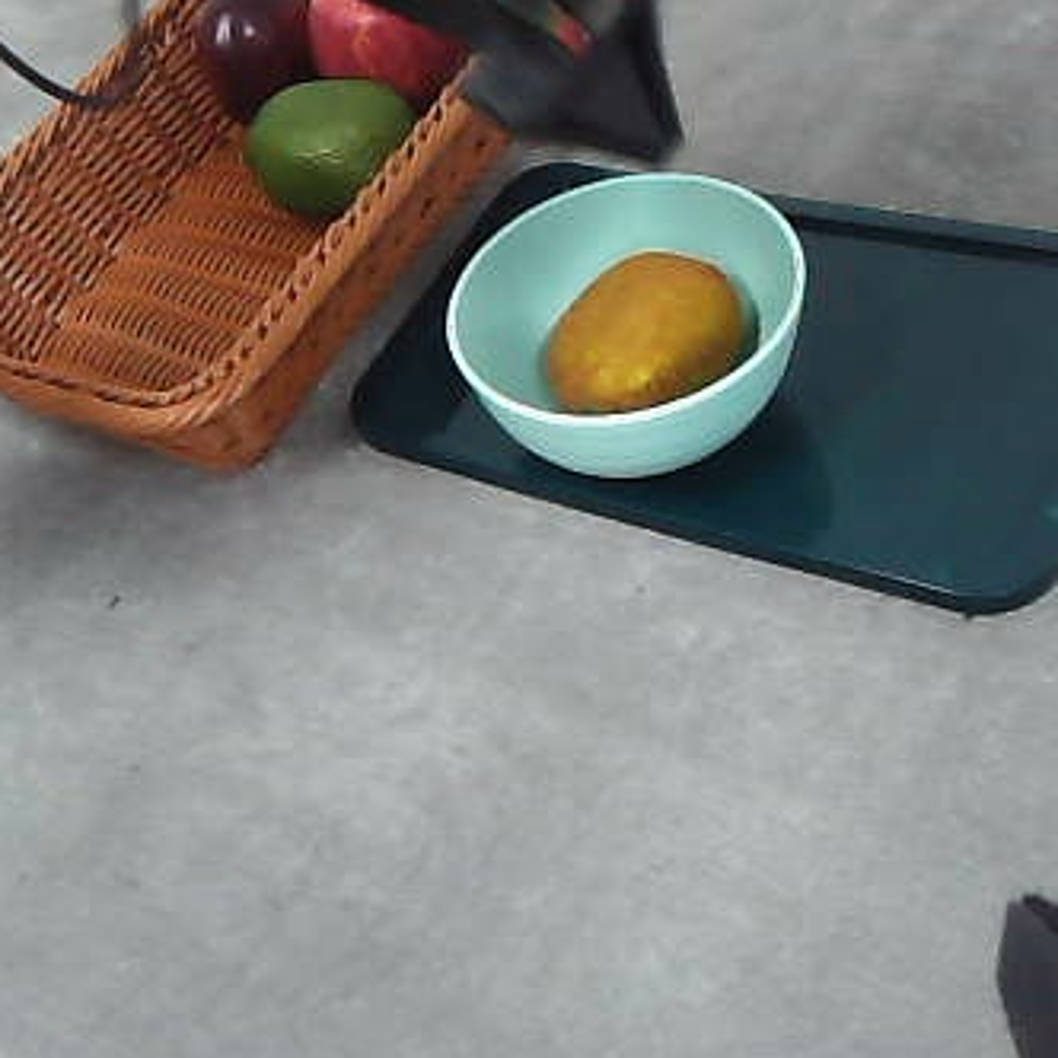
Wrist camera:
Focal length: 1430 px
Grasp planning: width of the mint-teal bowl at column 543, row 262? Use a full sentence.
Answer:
From the image, the width of the mint-teal bowl at column 543, row 262 is estimated at 119 millimetres.
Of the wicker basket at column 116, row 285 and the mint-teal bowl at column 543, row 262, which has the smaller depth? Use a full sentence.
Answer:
Checking the wicker basket at column 116, row 285 against the mint-teal bowl at column 543, row 262, the one with less depth is the mint-teal bowl.
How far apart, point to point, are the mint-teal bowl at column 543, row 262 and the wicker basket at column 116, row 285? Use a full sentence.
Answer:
The mint-teal bowl at column 543, row 262 and the wicker basket at column 116, row 285 sit about 223 millimetres from each other.
